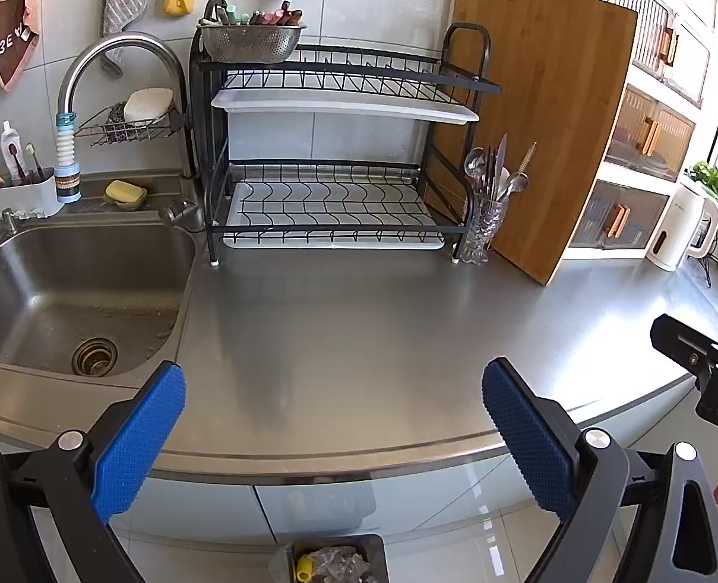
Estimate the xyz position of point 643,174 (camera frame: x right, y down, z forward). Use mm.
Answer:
(603, -224, 564)

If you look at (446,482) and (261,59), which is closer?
(261,59)

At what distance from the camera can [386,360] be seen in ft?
1.45

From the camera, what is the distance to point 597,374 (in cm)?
45.2

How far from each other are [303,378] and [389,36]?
23.55 inches

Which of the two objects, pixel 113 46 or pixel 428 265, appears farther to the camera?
pixel 428 265

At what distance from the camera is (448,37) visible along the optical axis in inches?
20.89

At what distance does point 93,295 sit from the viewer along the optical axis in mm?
685

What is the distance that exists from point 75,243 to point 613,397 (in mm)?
1020

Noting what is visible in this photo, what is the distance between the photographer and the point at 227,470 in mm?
310

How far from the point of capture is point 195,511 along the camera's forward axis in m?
0.49

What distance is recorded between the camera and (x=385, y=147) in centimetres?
71.0

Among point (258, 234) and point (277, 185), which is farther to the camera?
point (277, 185)

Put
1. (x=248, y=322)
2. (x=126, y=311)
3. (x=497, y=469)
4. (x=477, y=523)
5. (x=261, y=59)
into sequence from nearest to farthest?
(x=261, y=59)
(x=248, y=322)
(x=497, y=469)
(x=126, y=311)
(x=477, y=523)

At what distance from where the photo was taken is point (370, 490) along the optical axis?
0.45 meters

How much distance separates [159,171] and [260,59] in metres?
0.46

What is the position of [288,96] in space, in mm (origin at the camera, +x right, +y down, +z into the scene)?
(-85, -241, 402)

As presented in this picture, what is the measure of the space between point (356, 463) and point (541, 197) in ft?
1.60

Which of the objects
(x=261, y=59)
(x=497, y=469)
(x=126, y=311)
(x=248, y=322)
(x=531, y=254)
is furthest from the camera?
(x=126, y=311)

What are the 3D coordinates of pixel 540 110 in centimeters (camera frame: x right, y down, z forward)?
(29.4, -27.8, 47.6)

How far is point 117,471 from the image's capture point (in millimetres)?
65

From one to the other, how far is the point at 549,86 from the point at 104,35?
74.4 cm

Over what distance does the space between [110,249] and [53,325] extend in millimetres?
251
